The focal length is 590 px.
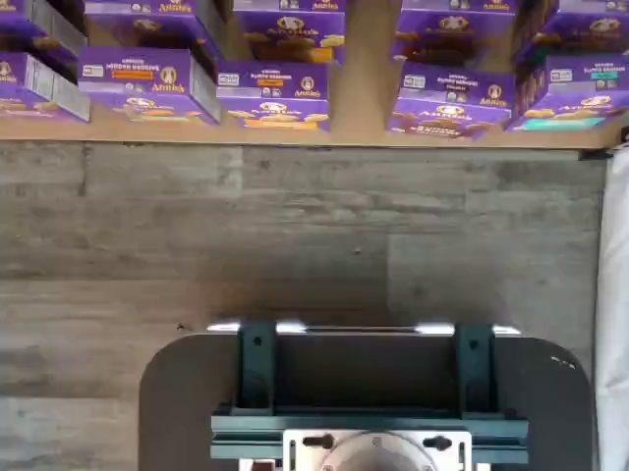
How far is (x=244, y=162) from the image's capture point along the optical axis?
98.6 cm

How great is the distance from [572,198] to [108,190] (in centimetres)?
76.2

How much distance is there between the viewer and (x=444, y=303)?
0.98 meters

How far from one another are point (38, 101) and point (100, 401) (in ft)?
1.62

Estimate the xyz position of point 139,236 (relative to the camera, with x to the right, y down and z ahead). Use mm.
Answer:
(-306, -15, 990)

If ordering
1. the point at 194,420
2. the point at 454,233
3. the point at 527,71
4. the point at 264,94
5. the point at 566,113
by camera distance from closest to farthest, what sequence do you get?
the point at 194,420, the point at 264,94, the point at 566,113, the point at 527,71, the point at 454,233

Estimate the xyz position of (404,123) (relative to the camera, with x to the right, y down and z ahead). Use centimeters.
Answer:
(11.6, -17.4, 84.0)

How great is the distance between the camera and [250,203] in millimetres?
986

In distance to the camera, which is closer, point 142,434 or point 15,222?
point 142,434

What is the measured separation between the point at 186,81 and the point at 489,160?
1.666ft

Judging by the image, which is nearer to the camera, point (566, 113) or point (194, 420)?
point (194, 420)

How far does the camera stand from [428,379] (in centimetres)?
65.1

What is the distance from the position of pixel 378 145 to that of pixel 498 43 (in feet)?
0.75

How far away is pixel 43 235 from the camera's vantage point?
3.262 feet

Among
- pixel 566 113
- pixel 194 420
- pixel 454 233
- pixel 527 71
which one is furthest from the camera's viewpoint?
pixel 454 233

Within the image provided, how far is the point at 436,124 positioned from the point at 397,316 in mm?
328

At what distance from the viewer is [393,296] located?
3.215ft

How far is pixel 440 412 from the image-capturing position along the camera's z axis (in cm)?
60.9

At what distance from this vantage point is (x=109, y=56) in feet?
2.37

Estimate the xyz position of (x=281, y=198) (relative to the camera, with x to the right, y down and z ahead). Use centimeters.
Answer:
(-6.9, -7.9, 98.4)

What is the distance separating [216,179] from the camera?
0.99 m

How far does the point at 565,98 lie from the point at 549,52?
12.7 cm

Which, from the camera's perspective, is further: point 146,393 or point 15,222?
point 15,222
